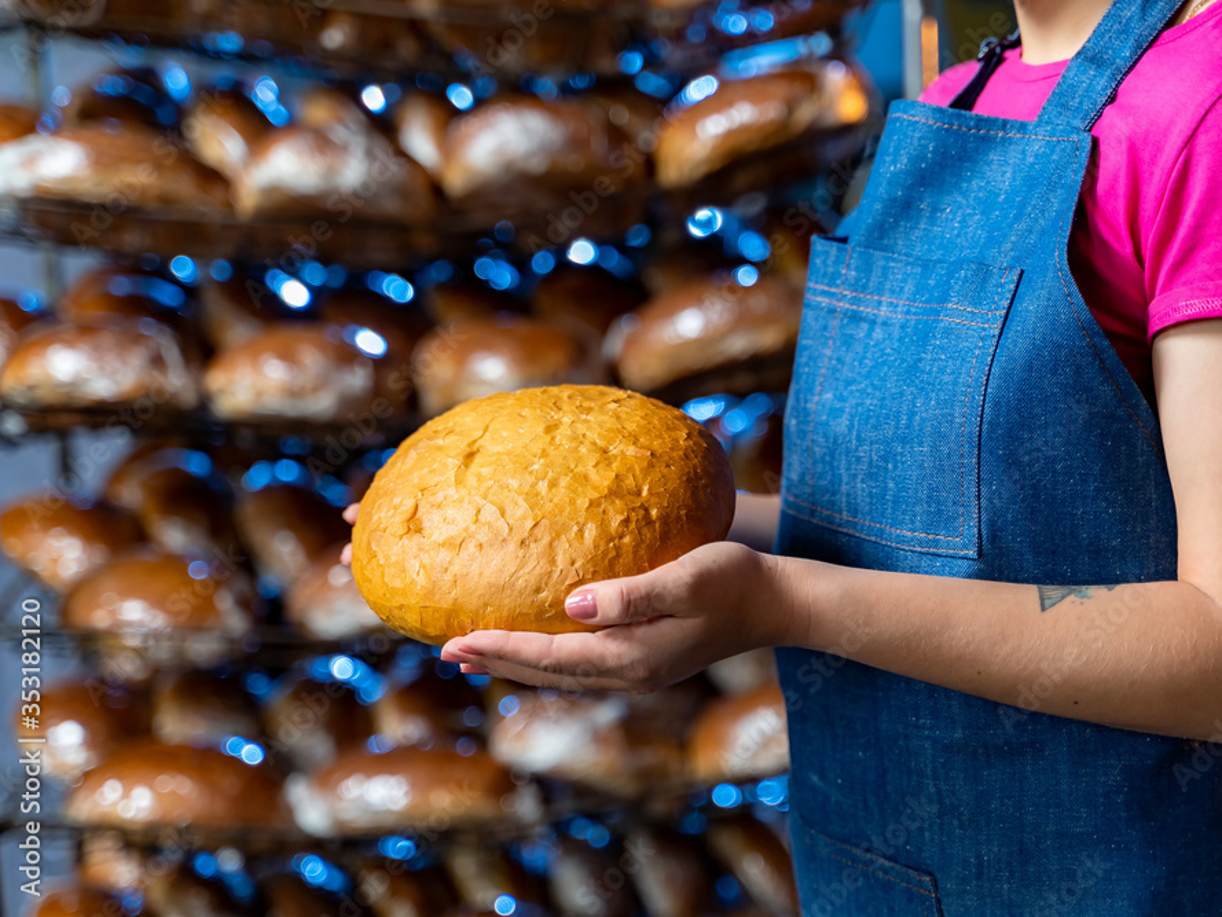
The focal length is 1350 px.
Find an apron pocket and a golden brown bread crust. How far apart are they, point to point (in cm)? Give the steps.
Apron pocket: at (892, 395), depth ~ 68.3 cm
Golden brown bread crust: at (535, 517), depth ~ 64.6 cm
Difference across the image ~ 18.6 cm
Depth difference = 68.3 - 64.6 = 3.7 cm
Total distance = sqrt(difference across the image**2 + depth difference**2) = sqrt(18.6**2 + 3.7**2) = 19.0 cm
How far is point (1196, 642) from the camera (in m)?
0.576
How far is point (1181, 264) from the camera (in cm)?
57.3
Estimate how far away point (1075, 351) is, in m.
0.616
